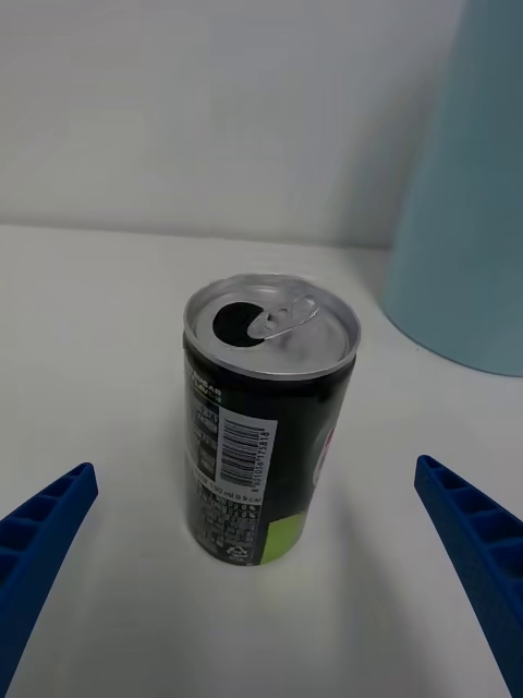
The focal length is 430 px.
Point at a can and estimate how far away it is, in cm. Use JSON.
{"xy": [267, 420], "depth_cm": 11.6}
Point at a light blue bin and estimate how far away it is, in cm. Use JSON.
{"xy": [470, 197], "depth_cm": 24.0}
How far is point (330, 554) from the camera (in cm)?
17.5
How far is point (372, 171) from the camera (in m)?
0.378
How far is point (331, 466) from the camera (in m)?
0.214
